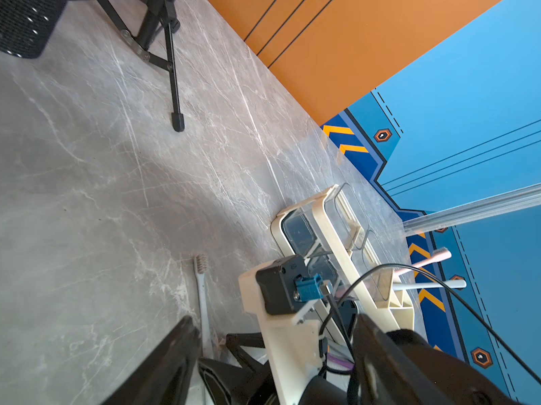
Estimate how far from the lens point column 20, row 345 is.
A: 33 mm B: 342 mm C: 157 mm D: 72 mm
C
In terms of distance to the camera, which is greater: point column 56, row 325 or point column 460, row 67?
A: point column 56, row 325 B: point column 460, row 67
B
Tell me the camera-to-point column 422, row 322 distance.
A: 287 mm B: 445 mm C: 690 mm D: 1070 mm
C
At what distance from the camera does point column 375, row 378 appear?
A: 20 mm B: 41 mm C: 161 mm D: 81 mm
D
